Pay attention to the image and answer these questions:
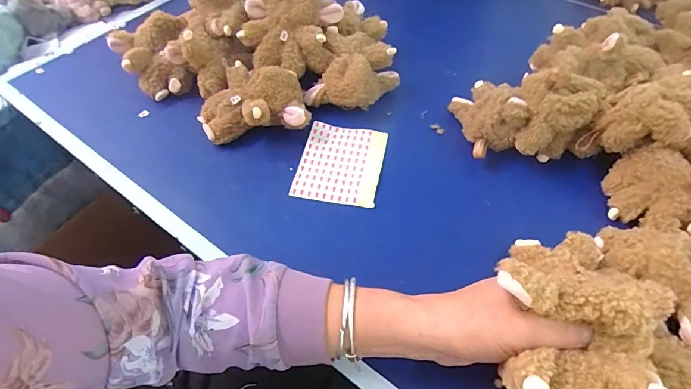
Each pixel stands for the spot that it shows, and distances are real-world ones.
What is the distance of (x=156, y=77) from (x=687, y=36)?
763mm

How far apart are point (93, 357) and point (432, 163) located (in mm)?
382

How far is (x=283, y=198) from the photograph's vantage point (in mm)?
449

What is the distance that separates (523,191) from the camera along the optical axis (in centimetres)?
44.3

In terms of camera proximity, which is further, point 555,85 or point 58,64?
point 58,64

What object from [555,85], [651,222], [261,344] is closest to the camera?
[261,344]

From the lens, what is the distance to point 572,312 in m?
0.266

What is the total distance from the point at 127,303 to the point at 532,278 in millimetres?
285

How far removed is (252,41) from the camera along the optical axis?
527 millimetres

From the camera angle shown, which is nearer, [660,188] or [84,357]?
[84,357]

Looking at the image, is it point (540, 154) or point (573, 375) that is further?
point (540, 154)

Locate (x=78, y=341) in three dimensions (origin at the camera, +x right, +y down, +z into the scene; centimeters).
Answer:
(-16.8, 9.2, 24.1)

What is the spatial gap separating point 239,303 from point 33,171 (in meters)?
0.548

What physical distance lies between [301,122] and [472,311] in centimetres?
30.5

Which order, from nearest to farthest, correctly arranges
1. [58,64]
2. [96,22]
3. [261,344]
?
1. [261,344]
2. [58,64]
3. [96,22]

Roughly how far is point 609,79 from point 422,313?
0.390 metres

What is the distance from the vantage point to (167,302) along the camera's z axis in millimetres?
302

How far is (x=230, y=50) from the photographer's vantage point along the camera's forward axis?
0.554 m

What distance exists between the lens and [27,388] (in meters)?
0.216

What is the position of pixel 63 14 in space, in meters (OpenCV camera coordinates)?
(-0.491, -0.313, 0.668)

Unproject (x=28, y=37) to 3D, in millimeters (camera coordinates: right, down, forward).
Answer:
(-517, -256, 626)

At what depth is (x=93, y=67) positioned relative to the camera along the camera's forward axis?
56.0cm

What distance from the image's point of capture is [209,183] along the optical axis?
18.15 inches
